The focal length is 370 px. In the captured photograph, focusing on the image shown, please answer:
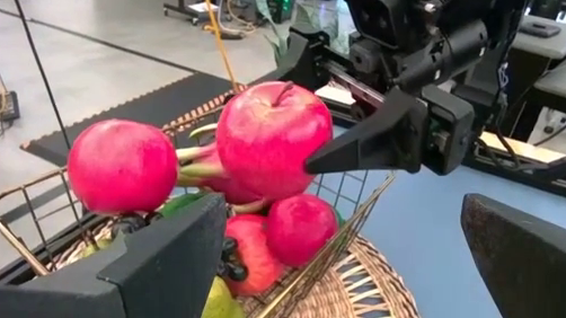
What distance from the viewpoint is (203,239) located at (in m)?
0.09

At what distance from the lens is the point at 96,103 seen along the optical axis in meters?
2.42

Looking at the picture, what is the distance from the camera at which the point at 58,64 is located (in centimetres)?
287.9

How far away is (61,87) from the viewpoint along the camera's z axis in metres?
2.56

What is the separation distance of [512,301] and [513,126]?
1.07 m

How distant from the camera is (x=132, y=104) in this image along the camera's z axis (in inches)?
95.95

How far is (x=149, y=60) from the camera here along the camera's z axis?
312.8 cm

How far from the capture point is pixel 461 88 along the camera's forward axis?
0.57 metres

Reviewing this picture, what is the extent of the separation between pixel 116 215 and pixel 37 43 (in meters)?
3.63

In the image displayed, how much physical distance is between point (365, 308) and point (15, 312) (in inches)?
14.57

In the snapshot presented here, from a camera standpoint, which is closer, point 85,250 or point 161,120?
point 85,250

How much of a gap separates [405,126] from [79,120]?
7.790ft

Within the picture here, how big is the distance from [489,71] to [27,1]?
196.79 inches

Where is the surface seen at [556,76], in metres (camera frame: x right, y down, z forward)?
(0.722, -0.218, 0.897)

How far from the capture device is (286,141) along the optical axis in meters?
0.23

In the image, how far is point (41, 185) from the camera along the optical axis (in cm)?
172.9

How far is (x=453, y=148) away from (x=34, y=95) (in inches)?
111.36

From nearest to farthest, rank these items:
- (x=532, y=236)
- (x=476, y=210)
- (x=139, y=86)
(x=532, y=236) → (x=476, y=210) → (x=139, y=86)

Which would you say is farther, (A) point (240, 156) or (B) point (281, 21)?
(B) point (281, 21)

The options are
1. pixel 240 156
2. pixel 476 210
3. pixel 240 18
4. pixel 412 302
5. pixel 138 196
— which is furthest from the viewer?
pixel 240 18

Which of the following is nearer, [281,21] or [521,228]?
[521,228]

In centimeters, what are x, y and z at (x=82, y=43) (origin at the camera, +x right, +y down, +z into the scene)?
(-175.6, -102.2, 330.9)

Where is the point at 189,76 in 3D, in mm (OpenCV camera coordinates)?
(-726, -655, 2921)
